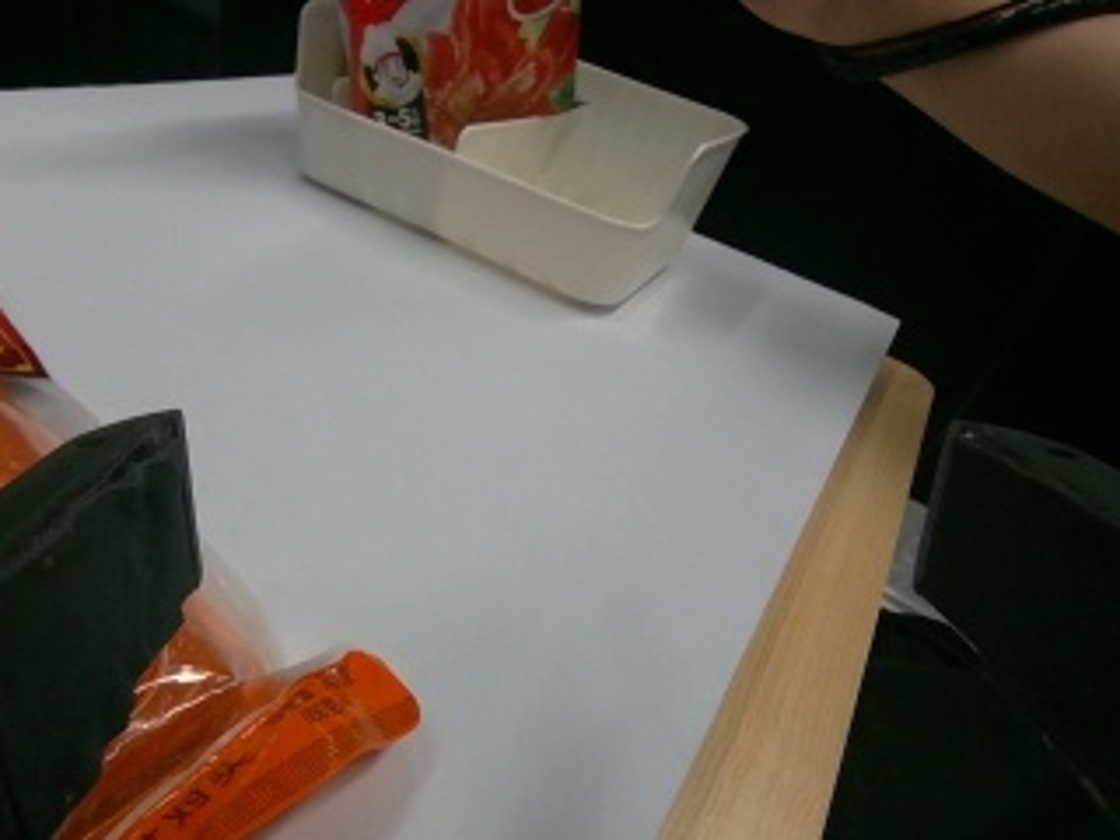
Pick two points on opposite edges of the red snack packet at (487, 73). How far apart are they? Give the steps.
Actual size: about 12.9 cm
Endpoints: (351, 73), (572, 73)
Apparent size = 572 - 351 = 221 px
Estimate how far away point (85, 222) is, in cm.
34.6
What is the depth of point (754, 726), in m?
0.227
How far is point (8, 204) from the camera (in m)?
0.340
